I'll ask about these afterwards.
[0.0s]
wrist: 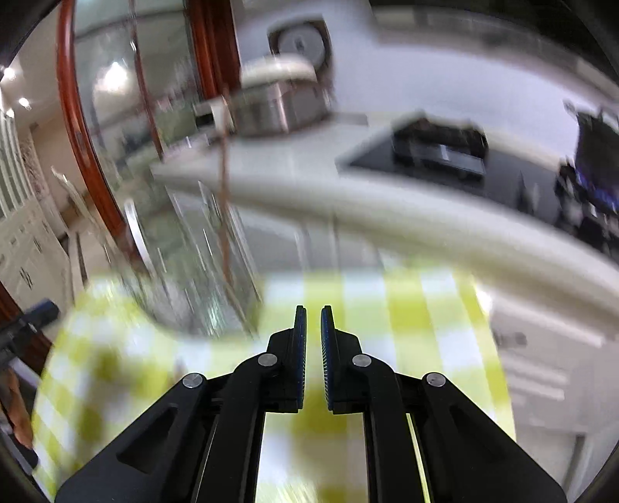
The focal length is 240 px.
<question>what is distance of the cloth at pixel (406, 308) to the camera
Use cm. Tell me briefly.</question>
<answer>Approximately 29.1 cm.</answer>
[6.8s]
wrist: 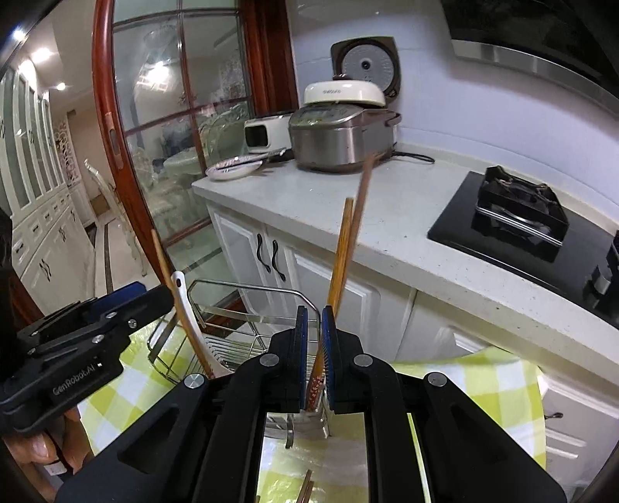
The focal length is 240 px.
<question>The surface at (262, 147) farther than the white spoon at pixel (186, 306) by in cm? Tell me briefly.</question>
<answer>55.5 cm.</answer>
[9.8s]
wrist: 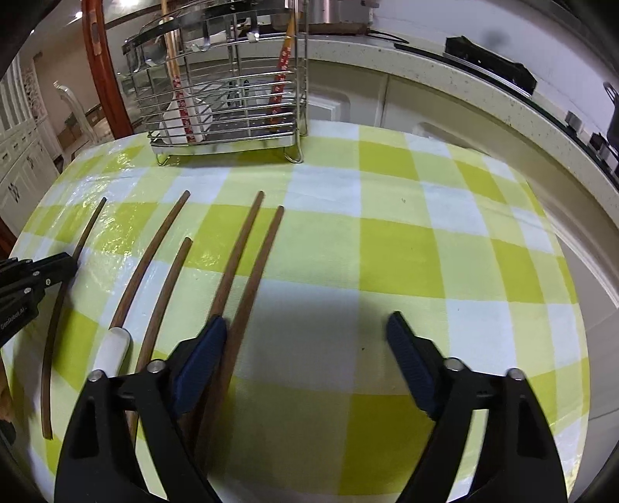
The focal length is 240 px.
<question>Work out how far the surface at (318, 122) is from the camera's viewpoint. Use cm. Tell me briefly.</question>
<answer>25.4 cm.</answer>
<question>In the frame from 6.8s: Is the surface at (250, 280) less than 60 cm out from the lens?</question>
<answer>No</answer>
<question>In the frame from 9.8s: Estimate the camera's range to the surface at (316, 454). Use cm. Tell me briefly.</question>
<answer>Depth: 8.4 cm.</answer>
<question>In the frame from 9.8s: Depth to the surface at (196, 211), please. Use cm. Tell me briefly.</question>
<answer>It's 17.0 cm away.</answer>
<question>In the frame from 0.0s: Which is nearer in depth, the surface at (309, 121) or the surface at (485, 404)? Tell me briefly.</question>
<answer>Looks like the surface at (485, 404).</answer>
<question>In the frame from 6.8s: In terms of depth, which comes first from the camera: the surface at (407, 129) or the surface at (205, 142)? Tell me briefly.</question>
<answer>Pretty sure it's the surface at (407, 129).</answer>
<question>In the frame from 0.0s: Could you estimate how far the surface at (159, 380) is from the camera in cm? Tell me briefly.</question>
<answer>Approximately 23.9 cm.</answer>
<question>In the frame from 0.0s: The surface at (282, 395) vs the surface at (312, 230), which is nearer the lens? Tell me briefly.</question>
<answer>The nearer one is the surface at (282, 395).</answer>
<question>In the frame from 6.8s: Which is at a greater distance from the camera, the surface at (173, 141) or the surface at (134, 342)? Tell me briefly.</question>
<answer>The surface at (173, 141), by depth.</answer>
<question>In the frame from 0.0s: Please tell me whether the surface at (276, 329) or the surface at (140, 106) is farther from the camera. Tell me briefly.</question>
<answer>Probably the surface at (140, 106).</answer>
